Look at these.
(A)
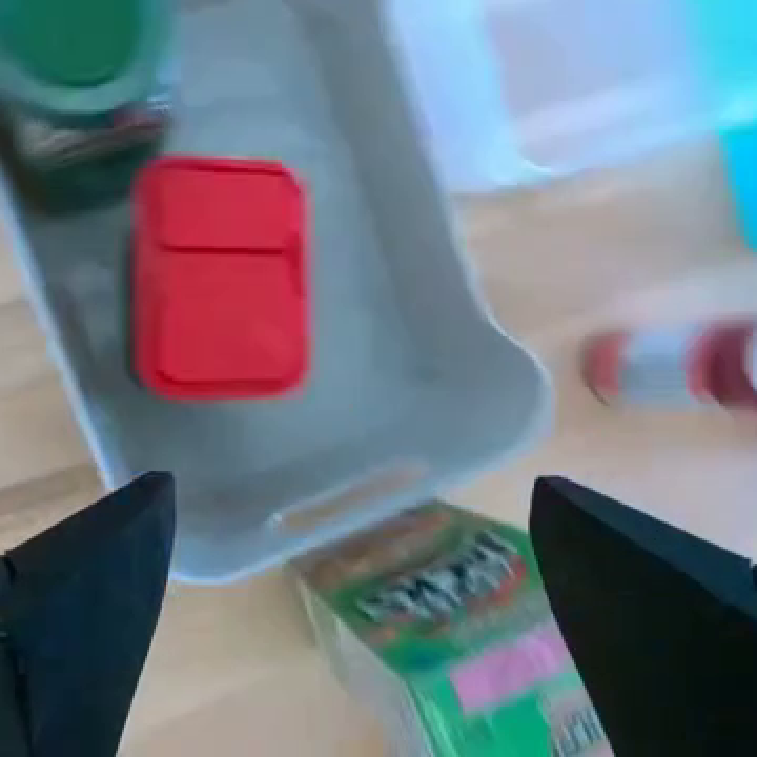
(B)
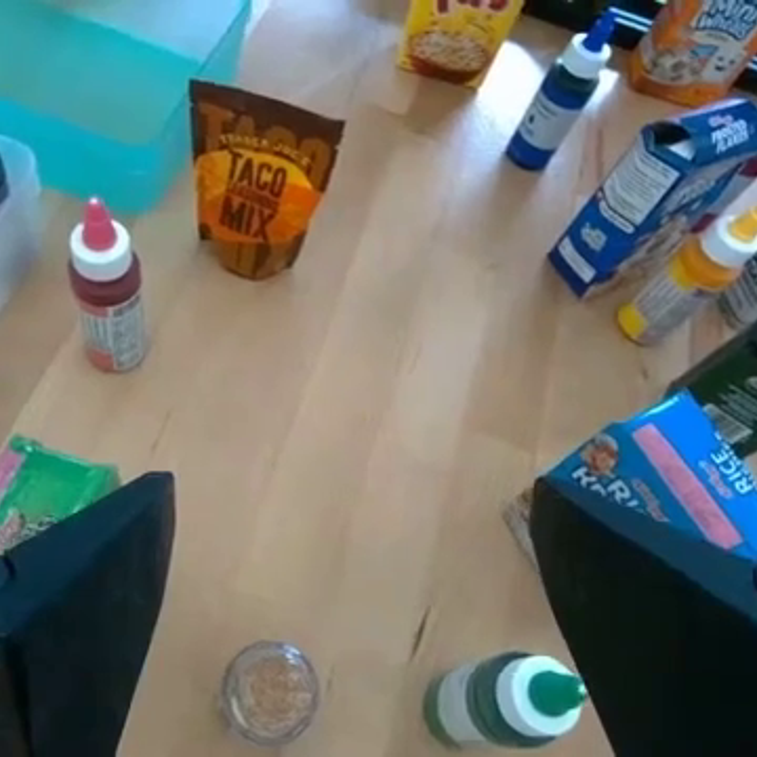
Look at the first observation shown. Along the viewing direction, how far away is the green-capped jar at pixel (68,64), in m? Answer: 0.15 m or so.
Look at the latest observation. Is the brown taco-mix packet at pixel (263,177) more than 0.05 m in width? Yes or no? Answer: Yes.
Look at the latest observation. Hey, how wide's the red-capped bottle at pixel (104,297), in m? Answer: About 0.03 m, judging by the image.
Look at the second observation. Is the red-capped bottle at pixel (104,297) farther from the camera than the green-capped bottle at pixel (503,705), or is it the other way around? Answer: I think the red-capped bottle.
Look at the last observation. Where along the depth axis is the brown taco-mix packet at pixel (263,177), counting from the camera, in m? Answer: About 0.37 m.
